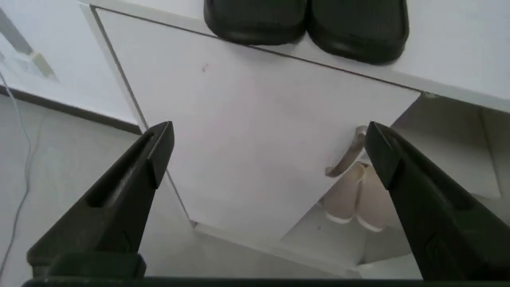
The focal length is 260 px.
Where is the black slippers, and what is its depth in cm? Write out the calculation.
Location: (303, 16)
Edges: (214, 31), (408, 31)
Size in pixels = 408 − 214 = 194 px
Physical size ≈ 13.8 cm
Depth = focal length × physical size ÷ size in pixels = 260 × 13.8 ÷ 194 = 18.5 cm
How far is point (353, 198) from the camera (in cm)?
61.3
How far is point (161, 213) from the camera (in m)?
0.92
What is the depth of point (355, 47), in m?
0.18
